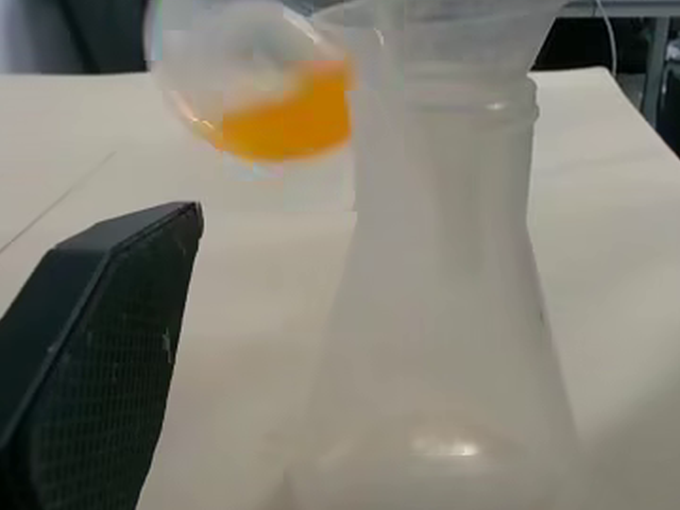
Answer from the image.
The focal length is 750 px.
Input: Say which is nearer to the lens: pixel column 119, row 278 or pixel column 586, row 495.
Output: Pixel column 119, row 278.
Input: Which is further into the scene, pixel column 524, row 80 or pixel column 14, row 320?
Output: Pixel column 524, row 80.
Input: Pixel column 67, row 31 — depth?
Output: About 98.5 cm.
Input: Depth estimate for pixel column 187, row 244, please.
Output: About 9.6 cm.
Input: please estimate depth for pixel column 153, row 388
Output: About 8.2 cm.
